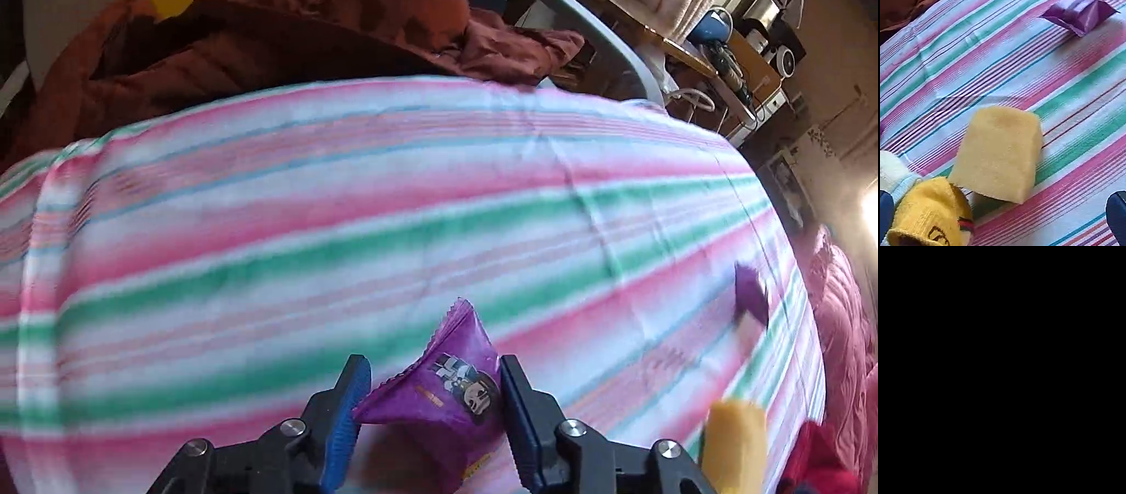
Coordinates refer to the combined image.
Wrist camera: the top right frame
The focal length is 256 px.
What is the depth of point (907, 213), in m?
0.138
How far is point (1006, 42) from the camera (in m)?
0.270
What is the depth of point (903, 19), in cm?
46.4
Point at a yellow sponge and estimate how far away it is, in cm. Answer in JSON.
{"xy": [1001, 152], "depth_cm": 16.9}
